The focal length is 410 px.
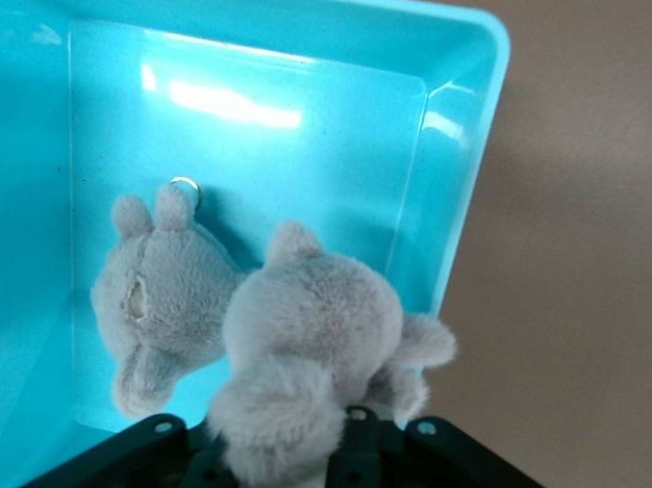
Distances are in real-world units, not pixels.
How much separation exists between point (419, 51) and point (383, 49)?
0.02 metres

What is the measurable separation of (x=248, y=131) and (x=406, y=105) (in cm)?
9.9

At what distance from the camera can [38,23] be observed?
0.23 metres

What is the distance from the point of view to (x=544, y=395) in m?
0.29

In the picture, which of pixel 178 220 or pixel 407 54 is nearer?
pixel 407 54

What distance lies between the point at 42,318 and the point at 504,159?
1.041ft

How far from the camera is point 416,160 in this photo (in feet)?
0.82

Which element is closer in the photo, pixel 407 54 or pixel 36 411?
pixel 407 54

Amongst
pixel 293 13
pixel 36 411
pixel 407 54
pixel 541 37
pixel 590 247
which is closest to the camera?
pixel 293 13

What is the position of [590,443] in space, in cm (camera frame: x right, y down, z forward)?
(19.8, 15.0, 29.7)

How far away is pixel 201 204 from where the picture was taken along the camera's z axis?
0.879 feet

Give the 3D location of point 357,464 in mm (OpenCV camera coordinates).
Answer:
(7, 49, 88)

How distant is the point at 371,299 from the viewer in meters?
0.14

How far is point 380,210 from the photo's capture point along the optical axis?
0.857ft

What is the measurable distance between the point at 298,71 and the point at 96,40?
12.4 centimetres

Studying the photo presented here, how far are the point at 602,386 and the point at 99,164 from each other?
1.246 ft

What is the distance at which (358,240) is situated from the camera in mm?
268

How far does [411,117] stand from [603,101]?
11.1 centimetres

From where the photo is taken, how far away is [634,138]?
237 mm

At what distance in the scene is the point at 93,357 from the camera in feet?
1.01

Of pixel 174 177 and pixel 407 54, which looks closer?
pixel 407 54

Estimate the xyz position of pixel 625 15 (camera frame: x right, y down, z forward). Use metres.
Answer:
(0.165, -0.126, 0.220)

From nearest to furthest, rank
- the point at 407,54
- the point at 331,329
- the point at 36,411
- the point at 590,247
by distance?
the point at 331,329 < the point at 407,54 < the point at 590,247 < the point at 36,411
